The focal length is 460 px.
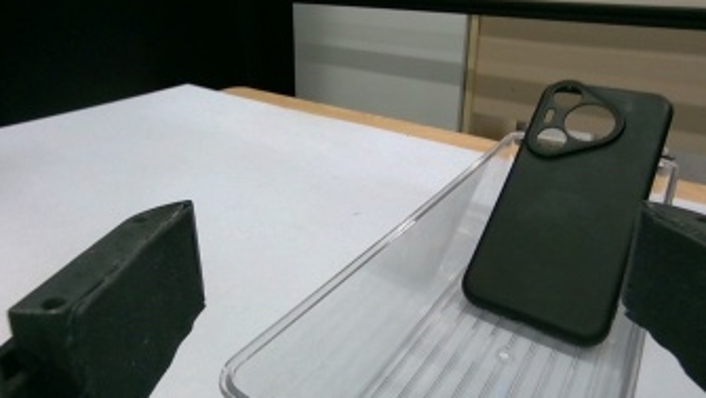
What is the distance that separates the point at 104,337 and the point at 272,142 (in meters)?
0.448

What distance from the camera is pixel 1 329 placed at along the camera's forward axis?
25.2 centimetres

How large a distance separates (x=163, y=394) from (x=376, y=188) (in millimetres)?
235

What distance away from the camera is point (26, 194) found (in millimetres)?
397

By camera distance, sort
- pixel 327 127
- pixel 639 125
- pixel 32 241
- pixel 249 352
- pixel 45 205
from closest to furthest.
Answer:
pixel 249 352
pixel 639 125
pixel 32 241
pixel 45 205
pixel 327 127

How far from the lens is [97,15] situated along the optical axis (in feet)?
4.585

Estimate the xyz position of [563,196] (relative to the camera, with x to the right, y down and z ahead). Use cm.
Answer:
(12.2, -0.1, 25.9)

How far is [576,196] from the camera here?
0.840 ft

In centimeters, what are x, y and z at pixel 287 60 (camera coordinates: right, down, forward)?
(-23.3, -50.1, 164.5)

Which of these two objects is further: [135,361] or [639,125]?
[639,125]

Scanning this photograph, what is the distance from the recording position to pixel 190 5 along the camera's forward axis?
1588mm

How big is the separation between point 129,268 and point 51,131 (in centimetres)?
57.4

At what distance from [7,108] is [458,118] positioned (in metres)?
1.360

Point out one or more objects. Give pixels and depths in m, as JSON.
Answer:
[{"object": "tray", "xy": [346, 356], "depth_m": 0.188}, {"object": "phone case", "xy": [565, 211], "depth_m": 0.254}]

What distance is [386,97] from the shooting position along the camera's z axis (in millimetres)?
1732

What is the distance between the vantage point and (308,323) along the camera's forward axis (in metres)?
0.158

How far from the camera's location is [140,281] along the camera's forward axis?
2.91 inches

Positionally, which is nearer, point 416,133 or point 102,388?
point 102,388
